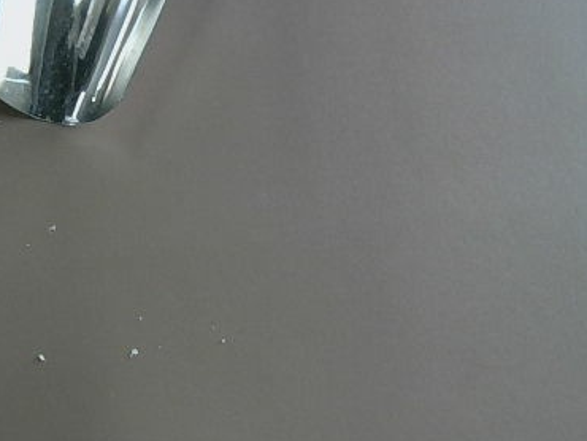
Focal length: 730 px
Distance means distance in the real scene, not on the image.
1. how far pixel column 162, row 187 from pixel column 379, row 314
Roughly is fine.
11 cm
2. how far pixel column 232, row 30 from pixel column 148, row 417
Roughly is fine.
17 cm
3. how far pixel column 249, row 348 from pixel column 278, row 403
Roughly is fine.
3 cm
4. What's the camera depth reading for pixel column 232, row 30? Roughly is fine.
33 cm or so.
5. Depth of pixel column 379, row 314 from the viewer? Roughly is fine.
Roughly 32 cm from the viewpoint.
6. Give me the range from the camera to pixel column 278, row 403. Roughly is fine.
The depth is 32 cm.
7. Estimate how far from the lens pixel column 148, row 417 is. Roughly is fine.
Looks like 31 cm.
